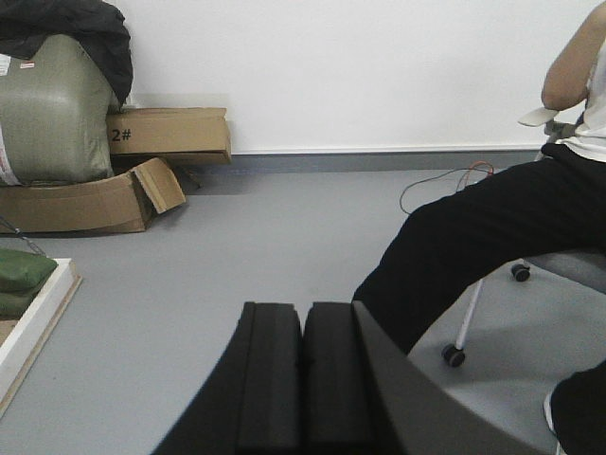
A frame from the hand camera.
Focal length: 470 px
How far away does the surface at (134, 101) sit from the point where this was shot? Report lengths in m. Just the number.
2.17

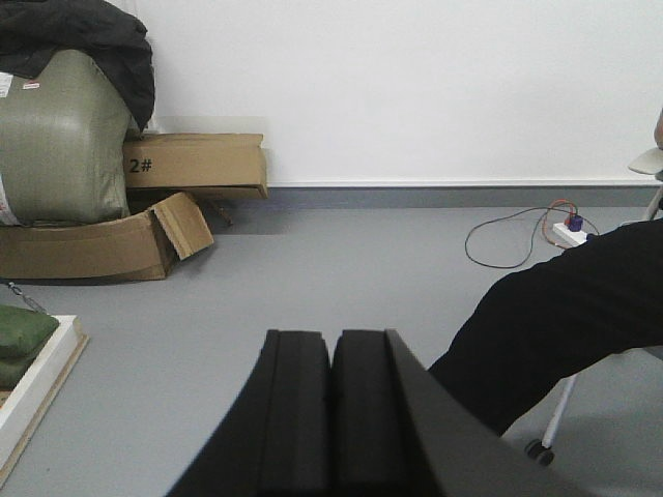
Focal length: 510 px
How far away does the surface at (266, 449) sit from the point where this was shot? Report lengths in m. Just the number.
0.08

